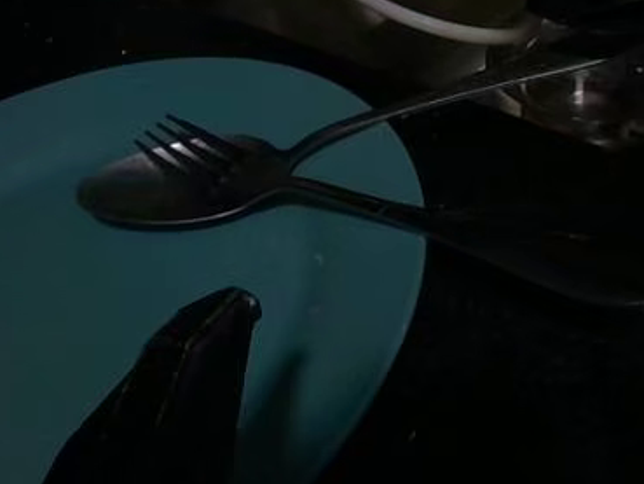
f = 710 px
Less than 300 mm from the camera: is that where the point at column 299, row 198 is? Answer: Yes.
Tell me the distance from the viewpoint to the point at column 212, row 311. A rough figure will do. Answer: 102 mm.
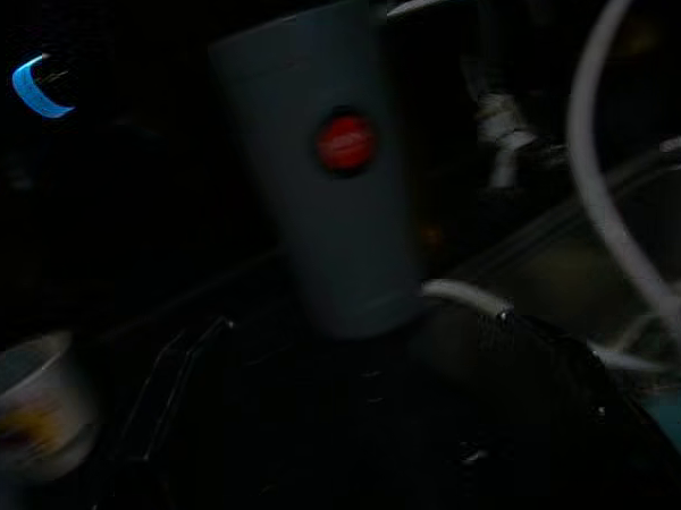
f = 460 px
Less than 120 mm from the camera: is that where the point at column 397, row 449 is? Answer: No.
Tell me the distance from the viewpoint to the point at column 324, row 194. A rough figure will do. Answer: 309 mm.
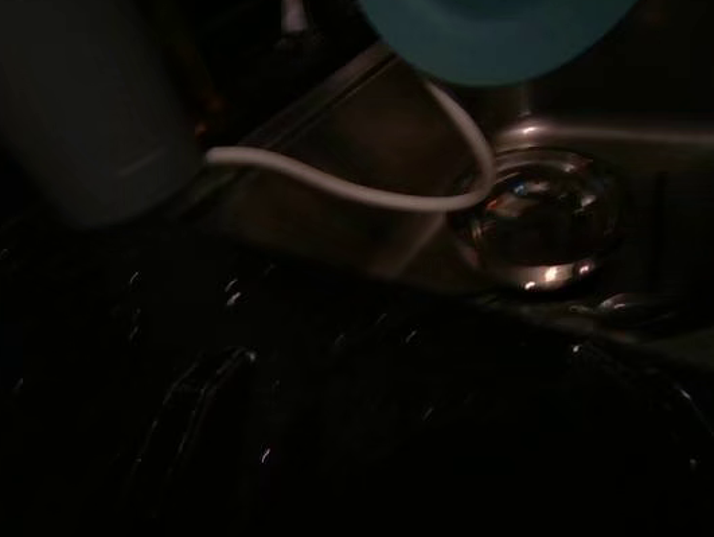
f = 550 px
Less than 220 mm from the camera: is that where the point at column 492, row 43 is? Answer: No.
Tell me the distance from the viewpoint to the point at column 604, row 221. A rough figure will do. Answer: 479 mm.
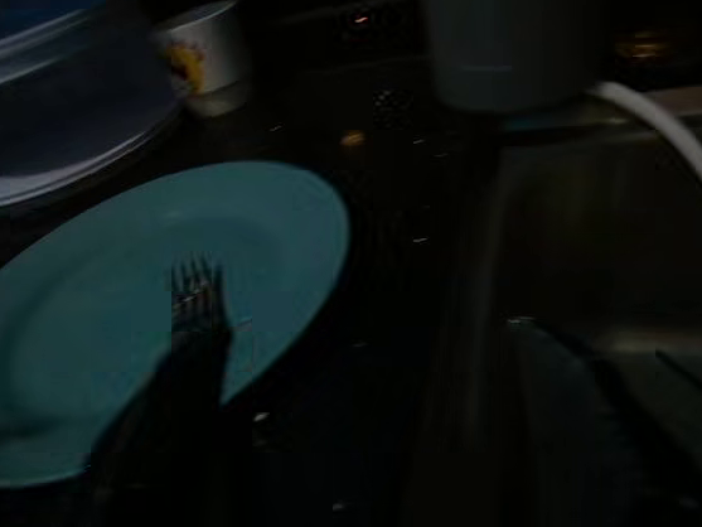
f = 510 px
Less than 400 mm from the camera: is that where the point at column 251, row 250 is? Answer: Yes.
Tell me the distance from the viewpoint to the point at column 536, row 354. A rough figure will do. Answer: 97 mm.
